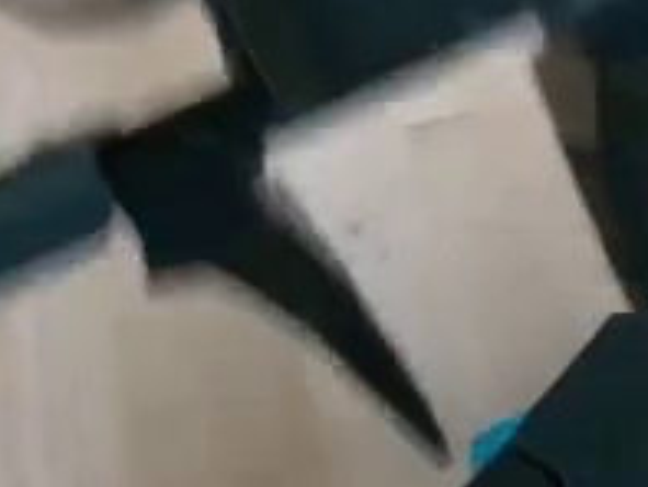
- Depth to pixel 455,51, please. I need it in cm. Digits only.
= 17.2
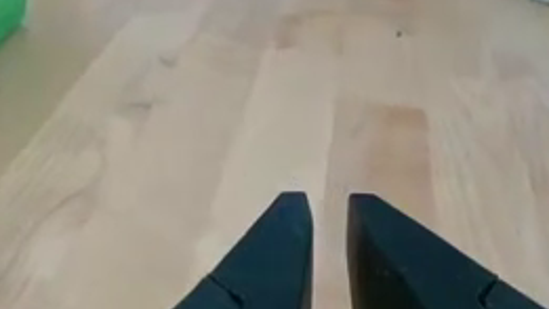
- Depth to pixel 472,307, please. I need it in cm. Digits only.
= 7.0
